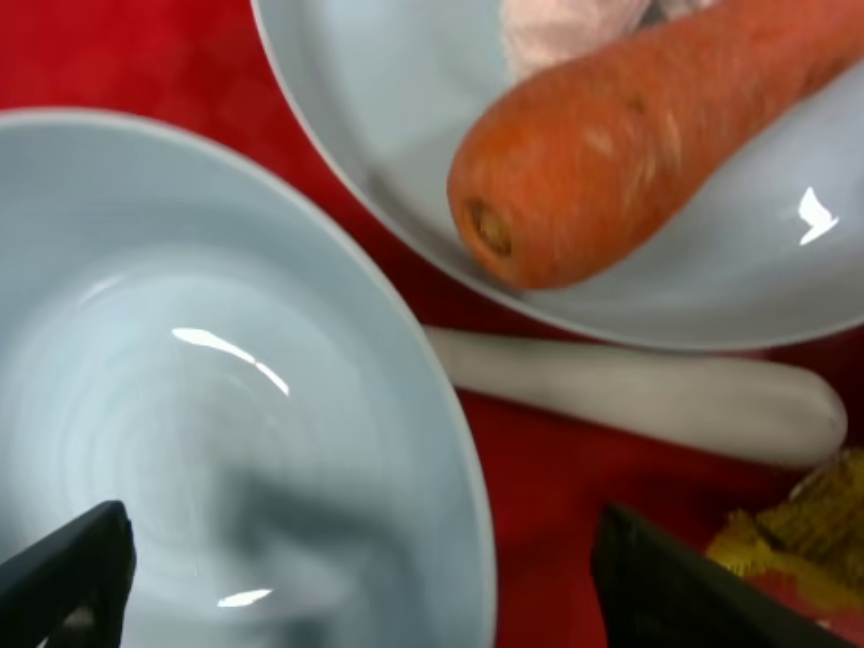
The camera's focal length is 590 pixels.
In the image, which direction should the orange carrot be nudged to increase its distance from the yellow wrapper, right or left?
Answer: Left
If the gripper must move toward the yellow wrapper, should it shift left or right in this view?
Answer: Right
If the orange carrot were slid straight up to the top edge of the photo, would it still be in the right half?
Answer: Yes
